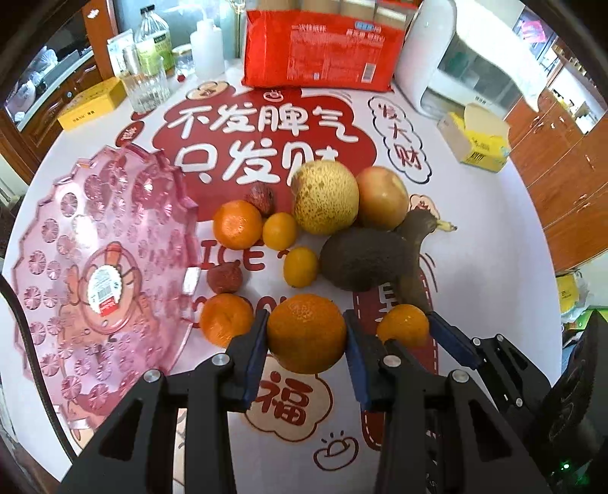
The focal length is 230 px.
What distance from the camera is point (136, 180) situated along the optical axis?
0.609 ft

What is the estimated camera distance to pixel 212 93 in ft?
1.032

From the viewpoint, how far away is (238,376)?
0.072 m

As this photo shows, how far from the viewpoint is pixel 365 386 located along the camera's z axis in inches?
2.70

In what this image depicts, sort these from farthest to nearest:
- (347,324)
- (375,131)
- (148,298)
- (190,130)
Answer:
(375,131) → (190,130) → (148,298) → (347,324)

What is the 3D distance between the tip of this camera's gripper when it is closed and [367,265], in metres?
0.082

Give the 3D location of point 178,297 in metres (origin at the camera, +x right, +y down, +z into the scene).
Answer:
(-0.084, 0.027, 0.141)

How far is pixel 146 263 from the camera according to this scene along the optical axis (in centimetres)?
20.1

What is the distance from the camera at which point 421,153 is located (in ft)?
1.049

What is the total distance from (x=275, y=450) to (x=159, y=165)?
28.2 centimetres

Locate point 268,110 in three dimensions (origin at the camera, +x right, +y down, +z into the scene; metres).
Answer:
(-0.053, -0.229, 0.307)

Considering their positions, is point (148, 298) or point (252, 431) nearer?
point (252, 431)

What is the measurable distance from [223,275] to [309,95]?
1.120 ft

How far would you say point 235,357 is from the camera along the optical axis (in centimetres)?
8.1

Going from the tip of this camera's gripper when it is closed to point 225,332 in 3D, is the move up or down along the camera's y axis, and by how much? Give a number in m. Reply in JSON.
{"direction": "down", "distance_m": 0.022}

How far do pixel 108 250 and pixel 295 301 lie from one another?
9.54 inches

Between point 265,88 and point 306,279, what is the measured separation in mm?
348

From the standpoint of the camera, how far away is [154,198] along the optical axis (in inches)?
7.29

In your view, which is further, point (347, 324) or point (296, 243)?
point (296, 243)

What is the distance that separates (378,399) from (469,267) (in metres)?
0.282

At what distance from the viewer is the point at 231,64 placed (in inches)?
14.26

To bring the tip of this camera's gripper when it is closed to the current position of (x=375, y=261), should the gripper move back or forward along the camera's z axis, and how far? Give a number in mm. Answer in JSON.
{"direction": "forward", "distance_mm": 56}

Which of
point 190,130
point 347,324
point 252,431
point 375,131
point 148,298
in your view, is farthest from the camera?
point 375,131

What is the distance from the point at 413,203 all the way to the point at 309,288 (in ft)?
0.592

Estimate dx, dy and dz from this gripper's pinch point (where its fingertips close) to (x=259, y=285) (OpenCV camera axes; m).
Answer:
(-0.040, -0.009, 0.086)

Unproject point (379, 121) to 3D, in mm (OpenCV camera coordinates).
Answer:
(130, -233, 333)

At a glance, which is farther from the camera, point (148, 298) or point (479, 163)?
point (479, 163)
